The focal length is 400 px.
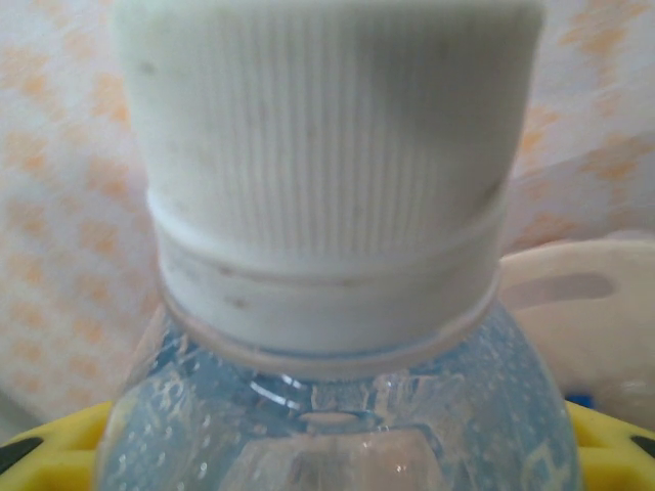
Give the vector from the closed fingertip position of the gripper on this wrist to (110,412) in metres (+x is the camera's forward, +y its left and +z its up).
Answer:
(-0.022, 0.040, 0.004)

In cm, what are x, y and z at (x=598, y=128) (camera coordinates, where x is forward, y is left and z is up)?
(36.3, -24.4, 10.4)

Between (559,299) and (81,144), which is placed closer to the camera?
(559,299)

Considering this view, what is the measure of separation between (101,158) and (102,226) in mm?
95

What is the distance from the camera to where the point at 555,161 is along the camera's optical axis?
384 mm

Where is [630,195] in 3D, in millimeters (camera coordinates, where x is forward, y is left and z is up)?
(394, -297, 46)

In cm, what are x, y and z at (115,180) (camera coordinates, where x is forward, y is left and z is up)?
(45.6, 24.8, 7.1)

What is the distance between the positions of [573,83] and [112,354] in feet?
2.30

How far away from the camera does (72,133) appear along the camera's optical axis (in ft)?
1.41

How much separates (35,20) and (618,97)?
538 mm

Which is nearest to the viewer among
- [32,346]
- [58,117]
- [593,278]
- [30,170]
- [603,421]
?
[603,421]

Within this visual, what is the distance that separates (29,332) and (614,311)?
768mm

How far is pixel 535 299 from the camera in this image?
322mm

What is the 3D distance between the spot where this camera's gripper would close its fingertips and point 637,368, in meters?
0.34

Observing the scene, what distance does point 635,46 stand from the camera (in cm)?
32.6

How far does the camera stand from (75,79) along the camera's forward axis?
396 mm

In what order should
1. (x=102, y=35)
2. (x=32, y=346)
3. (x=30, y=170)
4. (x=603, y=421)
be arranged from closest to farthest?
(x=603, y=421) < (x=102, y=35) < (x=30, y=170) < (x=32, y=346)

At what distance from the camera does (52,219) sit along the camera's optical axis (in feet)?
1.63

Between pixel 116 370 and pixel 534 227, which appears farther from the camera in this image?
pixel 116 370

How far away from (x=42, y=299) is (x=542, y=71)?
0.69m

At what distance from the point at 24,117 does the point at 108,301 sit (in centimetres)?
25.8

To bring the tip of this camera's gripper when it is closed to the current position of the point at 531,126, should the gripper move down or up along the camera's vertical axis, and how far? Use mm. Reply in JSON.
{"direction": "up", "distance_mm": 143}

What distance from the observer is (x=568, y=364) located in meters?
0.34

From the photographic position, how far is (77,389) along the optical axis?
692 millimetres

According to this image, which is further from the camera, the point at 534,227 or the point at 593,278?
the point at 534,227

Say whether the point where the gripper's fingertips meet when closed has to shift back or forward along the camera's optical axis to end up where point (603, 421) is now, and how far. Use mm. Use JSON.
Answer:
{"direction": "back", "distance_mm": 26}

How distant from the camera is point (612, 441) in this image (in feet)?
0.21
